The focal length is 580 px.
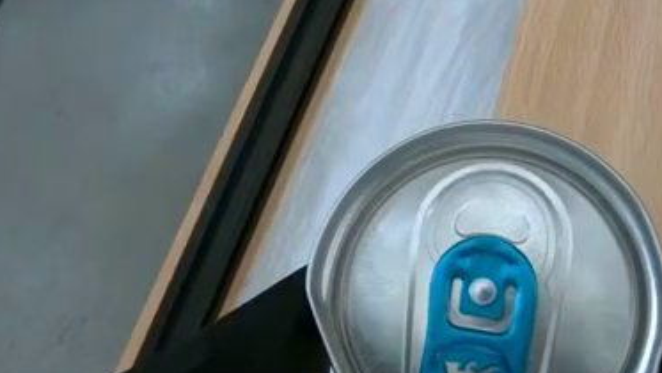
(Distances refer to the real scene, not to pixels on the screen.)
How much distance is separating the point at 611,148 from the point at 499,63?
7.9cm

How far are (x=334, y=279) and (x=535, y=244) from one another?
1.11 inches

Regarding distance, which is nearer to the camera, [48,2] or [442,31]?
[442,31]

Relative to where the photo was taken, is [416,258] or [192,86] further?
[192,86]

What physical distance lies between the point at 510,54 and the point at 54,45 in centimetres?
136.4

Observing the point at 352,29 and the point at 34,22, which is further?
the point at 34,22

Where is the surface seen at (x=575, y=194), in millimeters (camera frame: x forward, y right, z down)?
(75, 34, 1)

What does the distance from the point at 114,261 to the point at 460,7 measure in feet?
3.610

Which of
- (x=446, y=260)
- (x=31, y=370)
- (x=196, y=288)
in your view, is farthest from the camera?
(x=31, y=370)

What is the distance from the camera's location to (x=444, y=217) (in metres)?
0.079

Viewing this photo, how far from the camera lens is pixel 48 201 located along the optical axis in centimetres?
130.1

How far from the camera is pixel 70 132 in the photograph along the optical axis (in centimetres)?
132.0

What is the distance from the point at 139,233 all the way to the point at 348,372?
1.210 meters

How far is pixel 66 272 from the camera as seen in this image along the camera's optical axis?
49.45 inches

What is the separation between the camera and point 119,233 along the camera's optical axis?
123.9cm

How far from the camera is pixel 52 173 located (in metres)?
1.312

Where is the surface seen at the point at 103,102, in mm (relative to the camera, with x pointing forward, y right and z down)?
(1310, -476, -181)

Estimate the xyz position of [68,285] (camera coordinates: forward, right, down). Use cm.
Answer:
(125.0, -52.1, 19.8)

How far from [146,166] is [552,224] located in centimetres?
124.5

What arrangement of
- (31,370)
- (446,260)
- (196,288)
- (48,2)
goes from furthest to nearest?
1. (48,2)
2. (31,370)
3. (196,288)
4. (446,260)

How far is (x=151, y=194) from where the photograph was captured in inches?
48.65

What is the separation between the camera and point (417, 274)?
0.258 feet

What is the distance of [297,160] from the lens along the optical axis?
0.281 m
